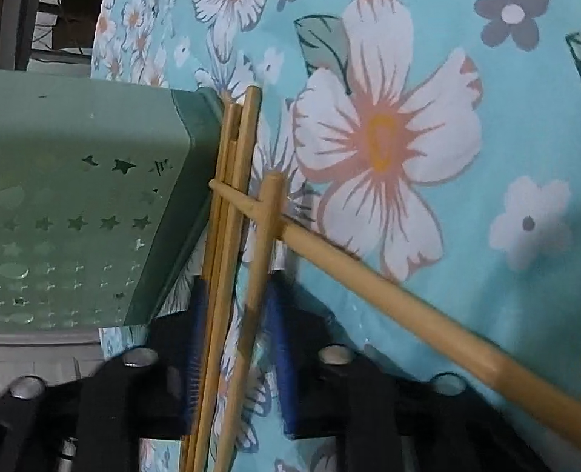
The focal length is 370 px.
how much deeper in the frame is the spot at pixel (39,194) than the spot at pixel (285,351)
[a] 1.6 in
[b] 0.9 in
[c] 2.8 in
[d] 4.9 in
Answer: [a] 1.6 in
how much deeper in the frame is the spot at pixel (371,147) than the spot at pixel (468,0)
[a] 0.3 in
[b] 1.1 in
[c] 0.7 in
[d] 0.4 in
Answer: [b] 1.1 in
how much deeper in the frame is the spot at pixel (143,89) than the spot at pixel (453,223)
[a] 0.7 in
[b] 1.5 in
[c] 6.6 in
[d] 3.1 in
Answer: [d] 3.1 in
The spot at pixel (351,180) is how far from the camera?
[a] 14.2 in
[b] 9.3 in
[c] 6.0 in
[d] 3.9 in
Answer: [d] 3.9 in
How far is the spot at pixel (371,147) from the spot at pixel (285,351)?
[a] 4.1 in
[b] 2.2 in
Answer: [b] 2.2 in
